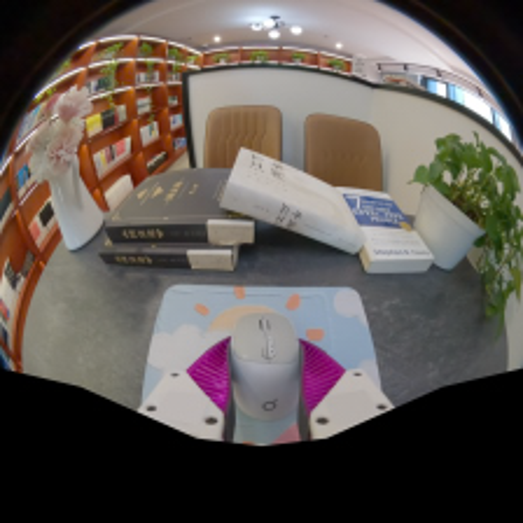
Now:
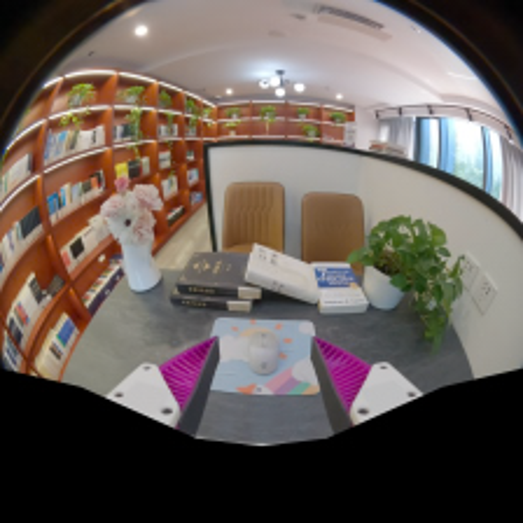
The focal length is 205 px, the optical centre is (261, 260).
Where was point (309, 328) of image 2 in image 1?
[354, 304]
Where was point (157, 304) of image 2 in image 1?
[88, 267]
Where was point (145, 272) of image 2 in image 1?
[79, 217]
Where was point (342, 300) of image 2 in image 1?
[399, 249]
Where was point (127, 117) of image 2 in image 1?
[102, 71]
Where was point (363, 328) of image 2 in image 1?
[429, 300]
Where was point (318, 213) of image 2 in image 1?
[328, 138]
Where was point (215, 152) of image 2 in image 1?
[196, 80]
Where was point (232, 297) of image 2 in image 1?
[197, 243]
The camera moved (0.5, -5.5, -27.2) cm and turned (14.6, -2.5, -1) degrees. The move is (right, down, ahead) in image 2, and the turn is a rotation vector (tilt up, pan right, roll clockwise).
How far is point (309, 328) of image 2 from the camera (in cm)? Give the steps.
Match in image 1: (354, 304)
Lens distortion: too large to triangulate
Depth ≈ 48.2 cm
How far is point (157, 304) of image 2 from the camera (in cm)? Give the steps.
Match in image 1: (88, 267)
Lens distortion: too large to triangulate
Depth ≈ 54.4 cm
